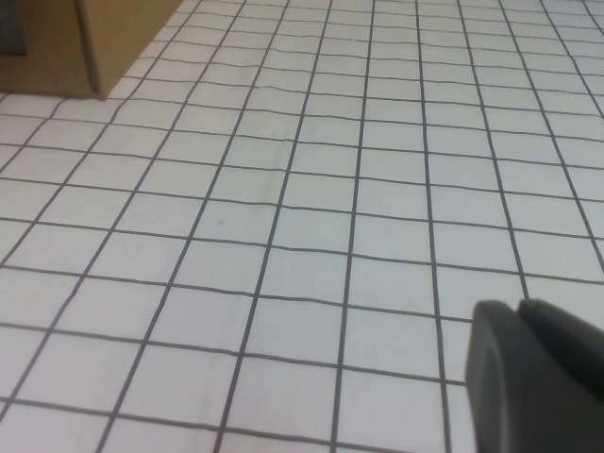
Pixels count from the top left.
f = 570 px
How far does the camera sit from the surface at 143,286? Report lengths in millimeters. 290 millimetres
Depth of the surface at 183,382 from the viewer? Report lengths in millimeters. 248 millimetres
Along the viewing direction, how far away is the surface at 434,156? Report lengths in millimeters. 387 millimetres
Let me know the depth of the surface at 97,45. Report lengths in millimeters. 414 millimetres
Which sits in front relative to the camera, the surface at 596,189 or the surface at 261,42? the surface at 596,189
What depth does the camera see the surface at 513,279 at? Report lengths in millimeters. 299 millimetres
